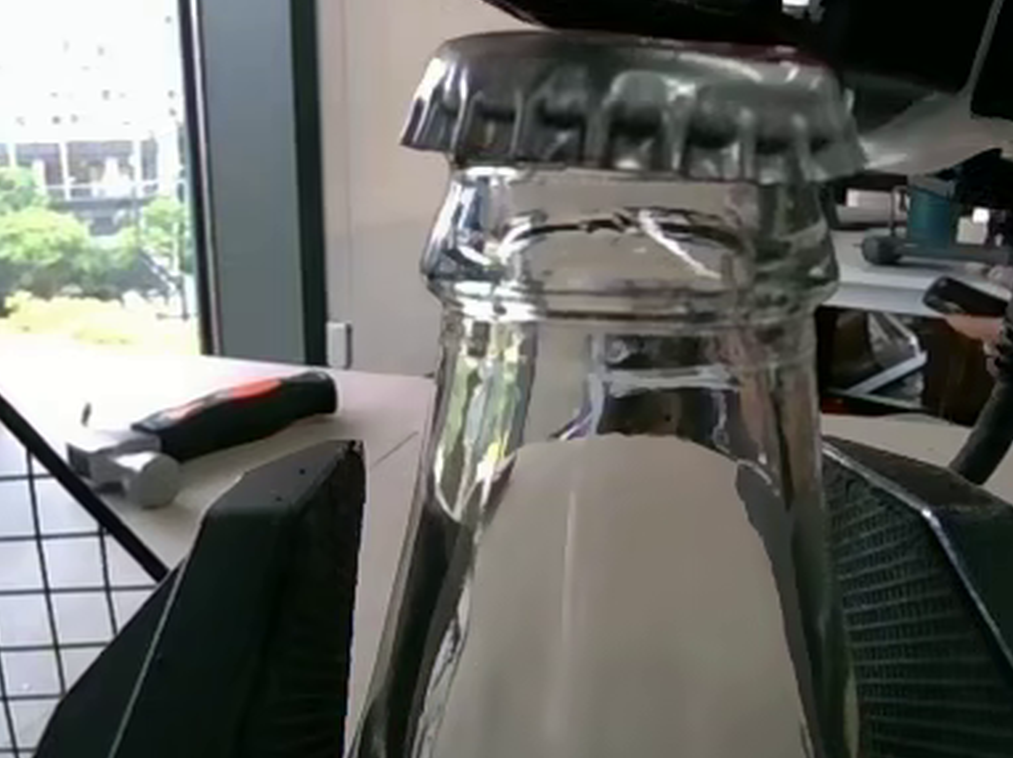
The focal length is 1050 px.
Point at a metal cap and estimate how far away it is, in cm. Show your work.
Position in the image: (515, 99)
Edges: (419, 94), (848, 118)
Span in pixels = √((848 − 419)² + (118 − 94)²) = 430 px
Physical span ≈ 3.4 cm
Depth = focal length × physical span ÷ span in pixels = 1050 × 3.4 ÷ 430 = 8.3 cm
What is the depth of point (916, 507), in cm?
8.0
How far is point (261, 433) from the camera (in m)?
0.561
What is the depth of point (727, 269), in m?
0.078
